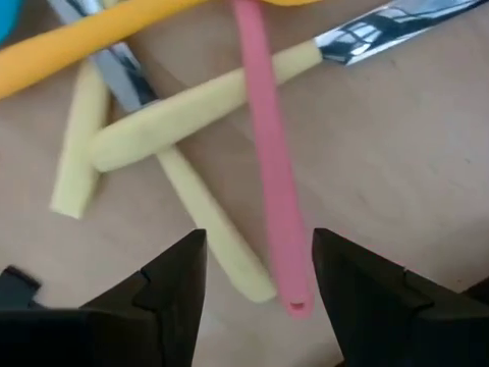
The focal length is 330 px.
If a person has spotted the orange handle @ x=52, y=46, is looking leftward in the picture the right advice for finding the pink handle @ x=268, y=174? No
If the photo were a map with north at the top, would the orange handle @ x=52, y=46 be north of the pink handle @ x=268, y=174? Yes
